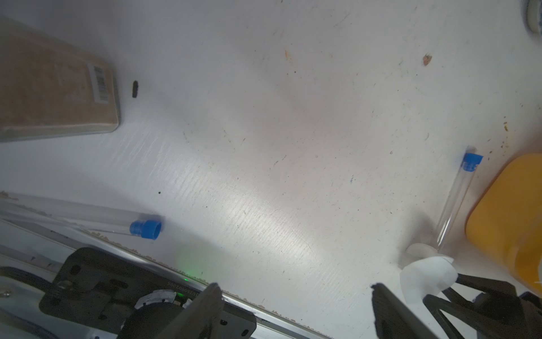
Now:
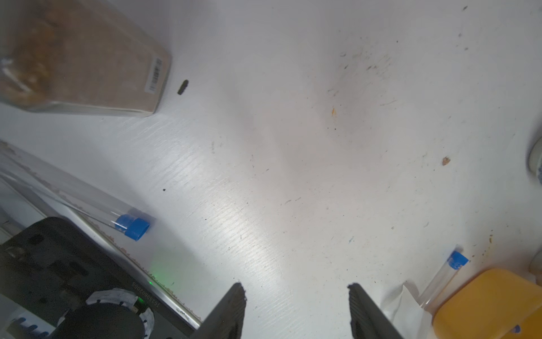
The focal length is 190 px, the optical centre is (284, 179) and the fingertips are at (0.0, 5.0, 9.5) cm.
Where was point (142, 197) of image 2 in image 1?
[144, 204]
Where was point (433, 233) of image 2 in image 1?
[437, 143]
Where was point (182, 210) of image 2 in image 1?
[182, 204]
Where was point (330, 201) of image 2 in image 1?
[317, 148]
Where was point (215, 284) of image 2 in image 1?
[238, 262]
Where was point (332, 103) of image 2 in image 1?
[282, 46]
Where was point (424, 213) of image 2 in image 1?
[421, 125]
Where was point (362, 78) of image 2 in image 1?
[303, 5]
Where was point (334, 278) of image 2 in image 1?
[348, 222]
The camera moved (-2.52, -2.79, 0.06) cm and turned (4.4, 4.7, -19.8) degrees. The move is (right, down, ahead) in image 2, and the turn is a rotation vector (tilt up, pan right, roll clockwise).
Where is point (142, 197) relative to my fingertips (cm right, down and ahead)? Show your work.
Match in image 1: (144, 204)
Lens distortion: small
With the camera's turn undone = (144, 204) rotated by (-4.4, -4.7, 19.8) degrees = (115, 165)
Shift in y = 165 - 197 = -32 px
Pixels from centre = 165 - 179 = -14 px
Depth = (focal length × move down - pixels from centre × move ahead) / shift = (190 × (-2.79) - (-14) × 0.06) / (-32) = (-530.1 - (-0.84)) / (-32) = -529.26 / (-32) = 16.5 cm
Right of the camera ≈ -12.4 cm
Down from the camera ≈ 1.4 cm
Offset = (right, down, depth) - fingertips = (-12.4, 1.4, 16.5) - (0.0, 5.0, 9.5) = (-12.4, -3.6, 7.0) cm
If I closed now, would that point be between the fingertips? no
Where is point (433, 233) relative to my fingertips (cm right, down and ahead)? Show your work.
Match in image 1: (437, 143)
Lens distortion: small, but non-square pixels can throw off triangulation
Estimated depth ≈ 25.6 cm
Right of the camera ≈ 20.0 cm
Down from the camera ≈ 6.7 cm
Offset = (right, down, depth) - fingertips = (20.0, 6.7, 25.6) - (0.0, 5.0, 9.5) = (20.0, 1.7, 16.1) cm
If I closed now, would that point be between the fingertips? no
